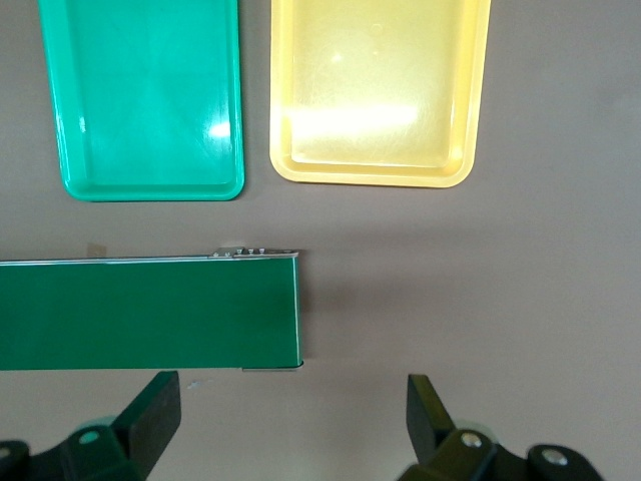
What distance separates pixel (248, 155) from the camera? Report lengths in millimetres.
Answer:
about 535mm
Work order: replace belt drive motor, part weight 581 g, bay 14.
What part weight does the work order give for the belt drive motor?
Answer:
The work order gives a part weight of 581 g.
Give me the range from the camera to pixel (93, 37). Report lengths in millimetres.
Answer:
about 513mm
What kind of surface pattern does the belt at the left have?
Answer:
Plain, with no pattern
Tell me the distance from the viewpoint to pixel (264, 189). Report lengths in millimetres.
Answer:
about 544mm
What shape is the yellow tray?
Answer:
It looks like a rectangle with rounded corners.
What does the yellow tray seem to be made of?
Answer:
It seems to be made of shiny plastic.
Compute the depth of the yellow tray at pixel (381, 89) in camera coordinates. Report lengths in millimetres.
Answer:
about 511mm
